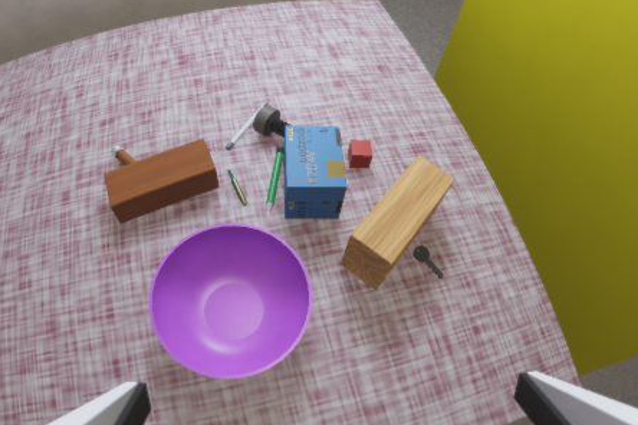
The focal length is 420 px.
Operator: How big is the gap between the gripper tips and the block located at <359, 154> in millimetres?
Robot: 418 millimetres
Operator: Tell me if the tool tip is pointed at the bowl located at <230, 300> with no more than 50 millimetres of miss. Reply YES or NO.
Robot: NO
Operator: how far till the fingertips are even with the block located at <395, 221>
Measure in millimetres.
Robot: 299 millimetres
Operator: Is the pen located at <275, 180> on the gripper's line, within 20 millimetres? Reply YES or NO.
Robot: NO
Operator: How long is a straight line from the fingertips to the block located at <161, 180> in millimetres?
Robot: 391 millimetres
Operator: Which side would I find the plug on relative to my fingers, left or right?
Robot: left
